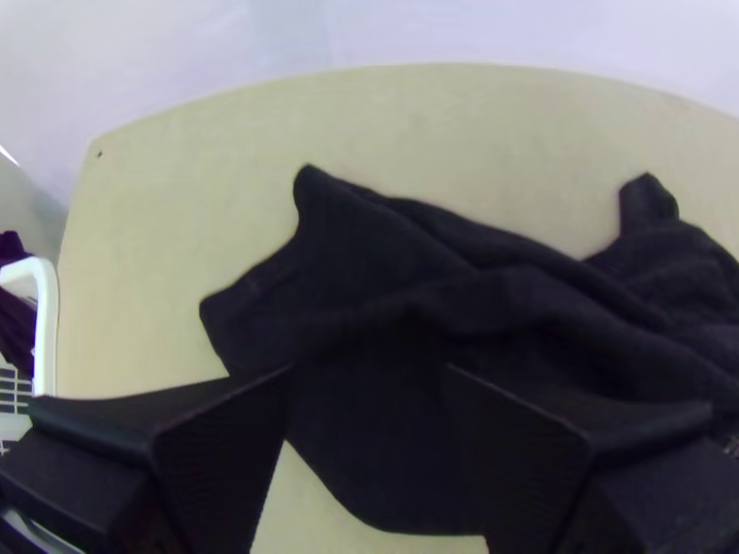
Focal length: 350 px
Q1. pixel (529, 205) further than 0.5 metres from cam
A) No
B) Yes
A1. A

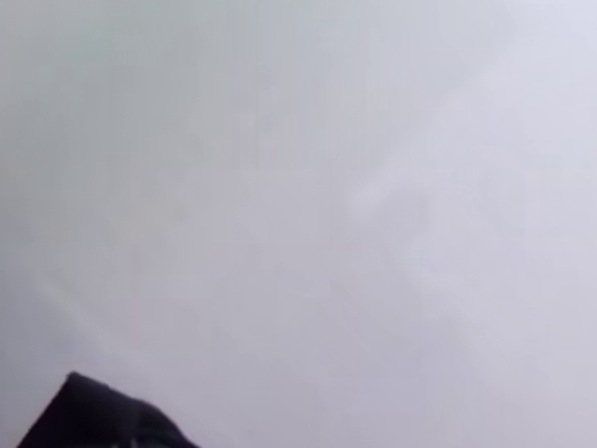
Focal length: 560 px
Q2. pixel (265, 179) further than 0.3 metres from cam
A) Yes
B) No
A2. A

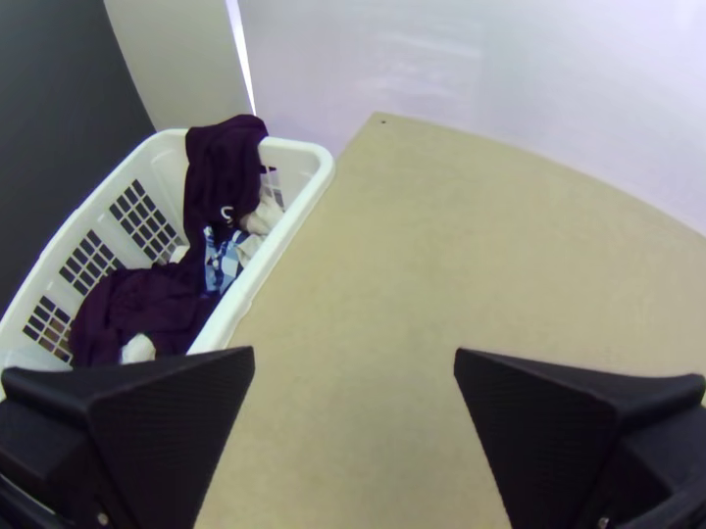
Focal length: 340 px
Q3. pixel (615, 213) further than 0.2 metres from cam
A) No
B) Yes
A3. B

